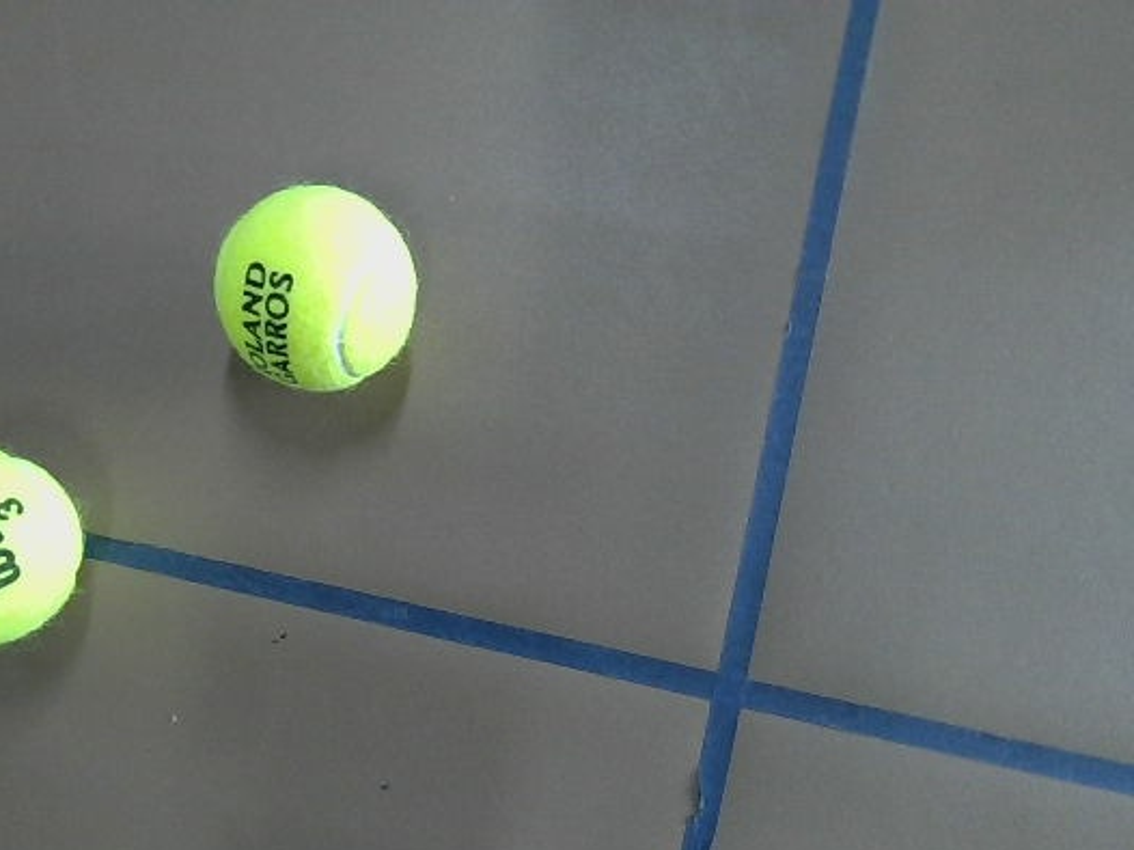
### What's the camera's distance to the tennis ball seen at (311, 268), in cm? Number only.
30.8

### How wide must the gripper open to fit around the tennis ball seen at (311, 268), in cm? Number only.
6.5

